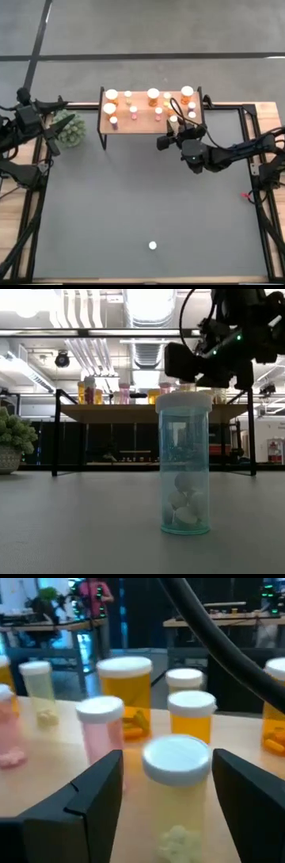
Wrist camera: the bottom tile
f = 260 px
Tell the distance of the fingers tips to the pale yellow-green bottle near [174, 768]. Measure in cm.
Distance is 1.0 centimetres.

